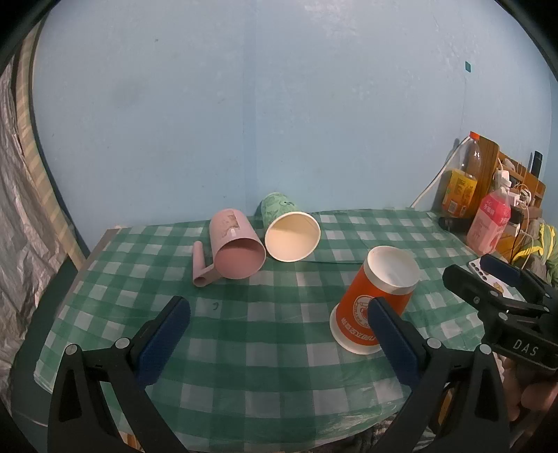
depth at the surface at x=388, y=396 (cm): 16.1
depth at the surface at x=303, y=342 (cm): 22.9
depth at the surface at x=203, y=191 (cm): 40.6
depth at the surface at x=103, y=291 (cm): 25.7
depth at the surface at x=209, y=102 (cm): 31.1
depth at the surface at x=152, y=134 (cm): 32.1
